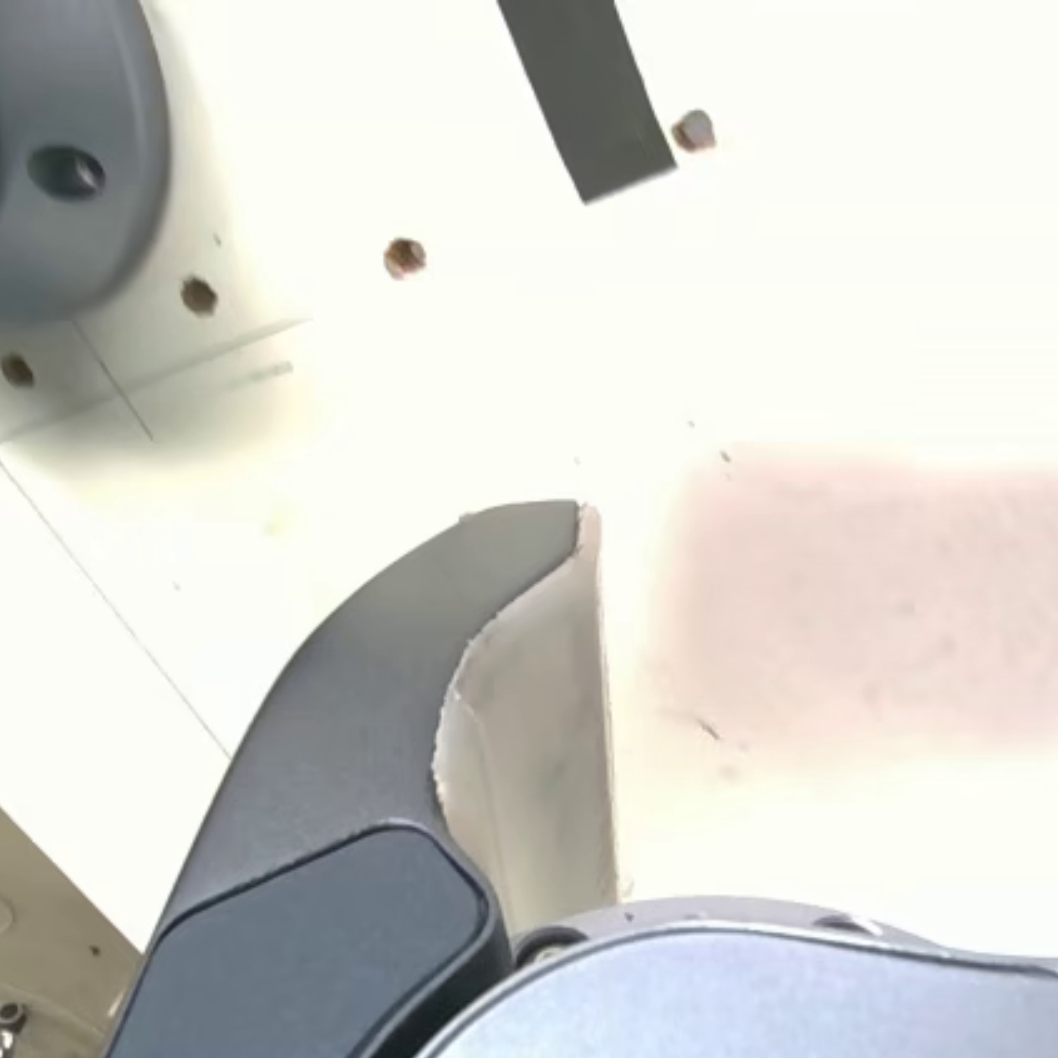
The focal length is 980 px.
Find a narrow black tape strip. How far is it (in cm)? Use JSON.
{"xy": [587, 96], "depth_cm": 18.2}
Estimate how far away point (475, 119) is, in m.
0.188
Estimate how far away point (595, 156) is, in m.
0.188
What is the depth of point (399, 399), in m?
0.226
